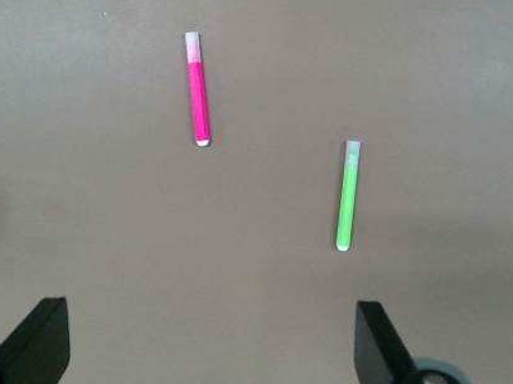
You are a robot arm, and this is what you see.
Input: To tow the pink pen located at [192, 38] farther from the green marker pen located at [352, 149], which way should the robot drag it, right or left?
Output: Left
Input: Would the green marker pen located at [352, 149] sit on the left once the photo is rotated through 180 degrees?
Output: Yes
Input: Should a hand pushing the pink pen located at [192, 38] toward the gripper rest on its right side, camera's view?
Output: No
